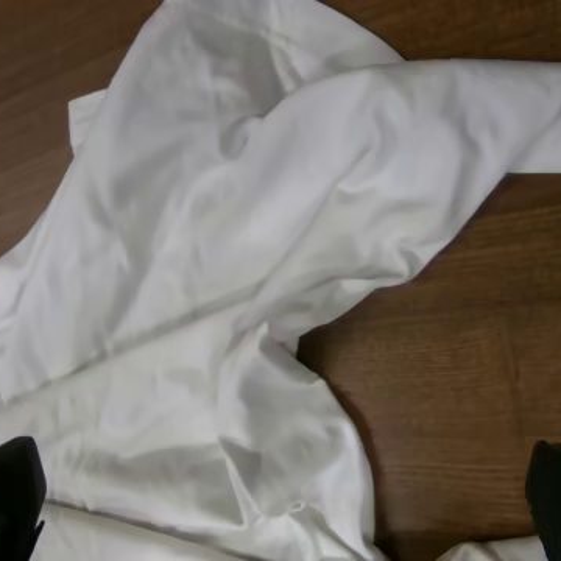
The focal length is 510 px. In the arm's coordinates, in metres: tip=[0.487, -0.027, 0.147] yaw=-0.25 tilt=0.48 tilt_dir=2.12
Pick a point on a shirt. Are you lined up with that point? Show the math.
Shirt: at (192, 281)
Where the gripper would land: (411, 321)
Error right in the picture ≈ -0.122 m
Error up in the picture ≈ 0.013 m
Picture right, in the arm's axes = (cos(yaw), sin(yaw)) = (cos(-0.25), sin(-0.25)) = (0.969, -0.247)
Picture up, in the arm's axes = (-sin(yaw), cos(yaw)) = (0.247, 0.969)
Move = error right × picture right + error up × picture up = -0.122 × (0.969, -0.247) + 0.013 × (0.247, 0.969) = (-0.115, 0.043) m
Goal = tip + move = (0.487, -0.027) + (-0.115, 0.043) = (0.372, 0.016) m
Length of the move = √((-0.115)² + 0.043²) = 0.123 m
Lined up (within 0.02 m)? 0.123 ≥ 0.02, so no
